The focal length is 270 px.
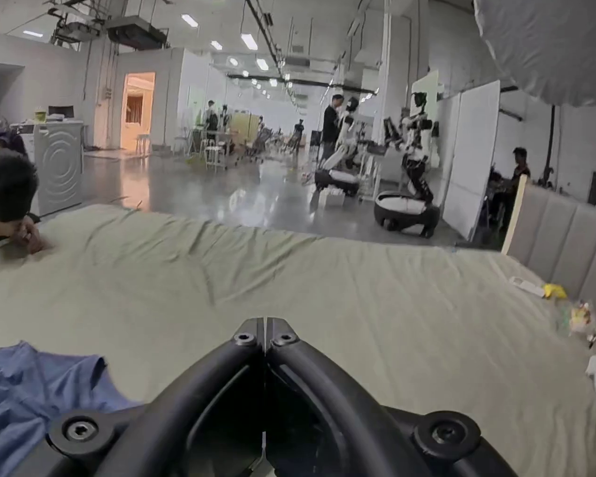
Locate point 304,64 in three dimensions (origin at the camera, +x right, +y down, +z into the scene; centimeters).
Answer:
(31.6, -491.6, 651.6)

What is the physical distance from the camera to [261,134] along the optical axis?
21.004 ft

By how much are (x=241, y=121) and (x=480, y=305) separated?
6.712 metres

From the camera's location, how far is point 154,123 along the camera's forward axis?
5.896 m

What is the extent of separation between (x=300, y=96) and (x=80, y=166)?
6.023 meters

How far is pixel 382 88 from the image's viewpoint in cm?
526.8

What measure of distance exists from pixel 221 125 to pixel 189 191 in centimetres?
300.5

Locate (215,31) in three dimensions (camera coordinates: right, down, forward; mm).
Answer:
(-2152, -5690, 5617)

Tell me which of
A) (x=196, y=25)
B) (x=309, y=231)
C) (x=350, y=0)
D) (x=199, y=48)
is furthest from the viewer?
(x=199, y=48)

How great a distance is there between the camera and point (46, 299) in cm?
39.1

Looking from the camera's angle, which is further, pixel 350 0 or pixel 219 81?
pixel 219 81

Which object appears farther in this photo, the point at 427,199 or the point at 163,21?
the point at 163,21

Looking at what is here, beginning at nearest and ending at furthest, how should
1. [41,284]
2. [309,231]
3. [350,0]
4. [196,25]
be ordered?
[41,284] < [309,231] < [350,0] < [196,25]

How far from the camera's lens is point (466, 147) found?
2731 mm

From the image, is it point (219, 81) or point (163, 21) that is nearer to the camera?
point (163, 21)

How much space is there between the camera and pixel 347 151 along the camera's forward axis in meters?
3.963

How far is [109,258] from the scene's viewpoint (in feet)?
1.986

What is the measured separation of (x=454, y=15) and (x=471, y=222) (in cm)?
639.5

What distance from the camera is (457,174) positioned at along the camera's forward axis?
298.2cm

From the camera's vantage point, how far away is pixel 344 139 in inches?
150.54

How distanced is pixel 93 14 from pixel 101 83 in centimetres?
202.2

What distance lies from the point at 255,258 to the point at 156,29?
24.309 feet

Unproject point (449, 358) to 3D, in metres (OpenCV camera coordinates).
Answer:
(0.316, 0.253, 0.470)
